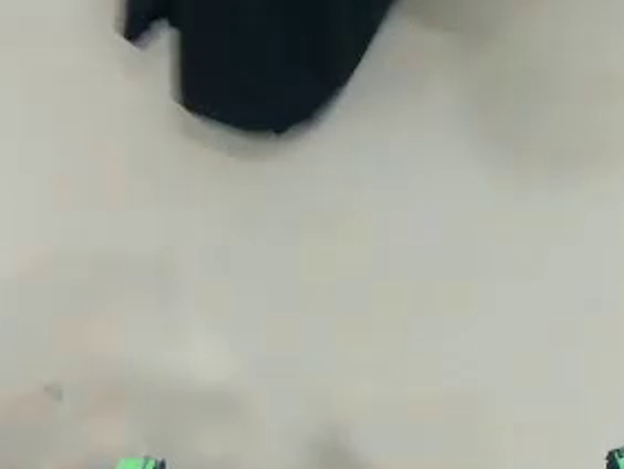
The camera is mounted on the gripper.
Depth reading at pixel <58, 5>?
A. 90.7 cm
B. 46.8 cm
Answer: B
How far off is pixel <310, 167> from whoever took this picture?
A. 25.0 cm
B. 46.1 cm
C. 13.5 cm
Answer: B
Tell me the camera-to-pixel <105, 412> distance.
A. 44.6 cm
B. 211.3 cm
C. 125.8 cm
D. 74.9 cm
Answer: A
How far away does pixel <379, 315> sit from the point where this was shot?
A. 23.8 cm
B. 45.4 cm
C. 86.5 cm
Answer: B
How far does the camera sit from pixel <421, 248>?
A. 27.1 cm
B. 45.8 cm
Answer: B
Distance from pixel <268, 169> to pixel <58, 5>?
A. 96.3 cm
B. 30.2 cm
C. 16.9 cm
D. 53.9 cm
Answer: C
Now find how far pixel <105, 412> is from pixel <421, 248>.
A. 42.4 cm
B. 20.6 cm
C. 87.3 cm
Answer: B
